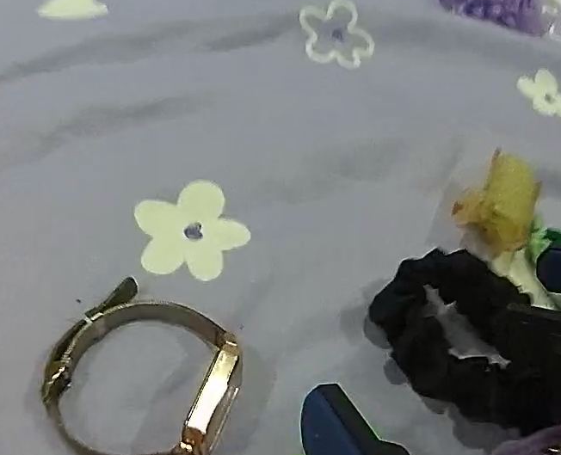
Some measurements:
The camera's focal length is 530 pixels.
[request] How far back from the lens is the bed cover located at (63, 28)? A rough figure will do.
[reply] 25 centimetres
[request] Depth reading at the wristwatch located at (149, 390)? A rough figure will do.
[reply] 16 centimetres
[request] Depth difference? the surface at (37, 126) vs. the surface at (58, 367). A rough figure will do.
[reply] 6 centimetres
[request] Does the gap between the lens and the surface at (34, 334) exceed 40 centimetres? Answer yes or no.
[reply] no
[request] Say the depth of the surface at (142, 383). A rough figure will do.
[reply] 16 centimetres
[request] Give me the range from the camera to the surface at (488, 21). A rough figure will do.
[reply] 32 centimetres
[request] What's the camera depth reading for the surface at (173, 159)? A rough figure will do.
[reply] 22 centimetres
